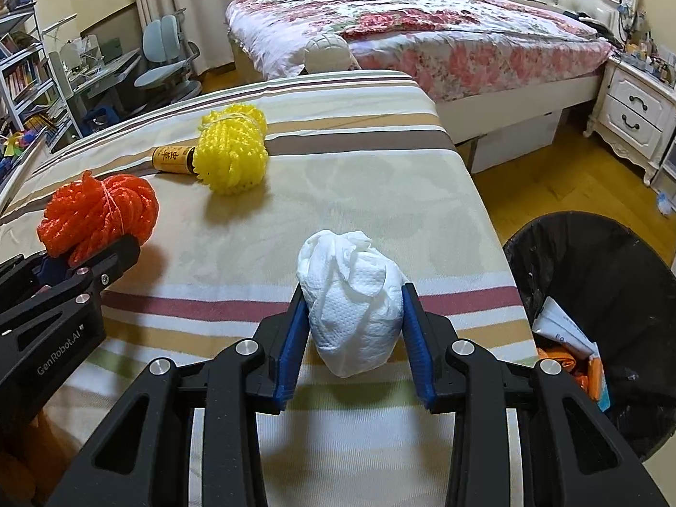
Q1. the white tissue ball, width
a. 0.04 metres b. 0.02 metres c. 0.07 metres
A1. a. 0.04 metres

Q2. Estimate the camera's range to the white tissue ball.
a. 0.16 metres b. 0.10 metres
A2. b. 0.10 metres

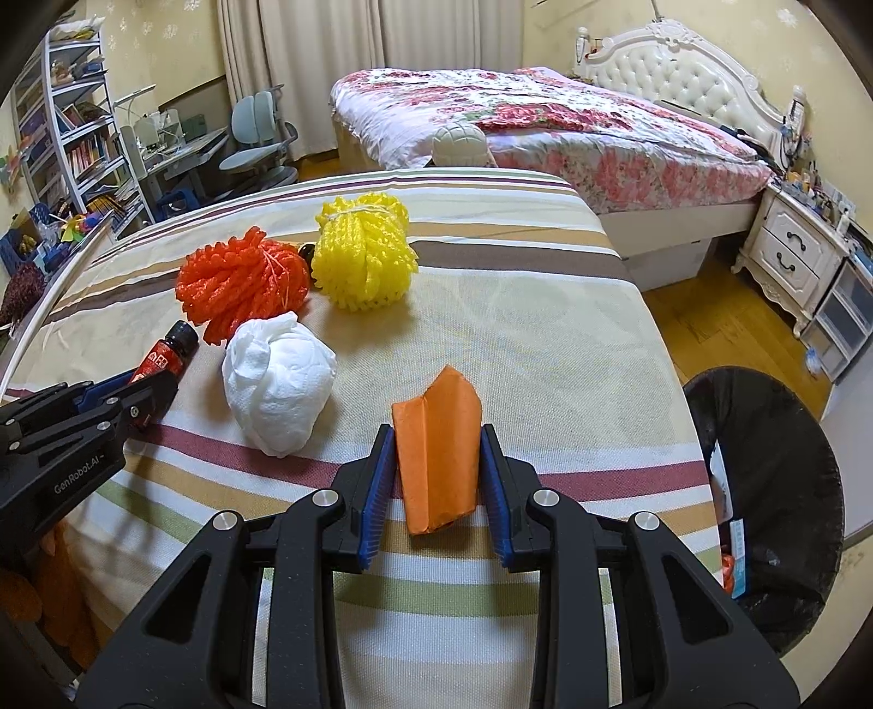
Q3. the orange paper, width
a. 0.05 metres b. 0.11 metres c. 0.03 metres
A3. c. 0.03 metres

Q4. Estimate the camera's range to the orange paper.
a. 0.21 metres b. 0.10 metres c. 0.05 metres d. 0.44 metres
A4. b. 0.10 metres

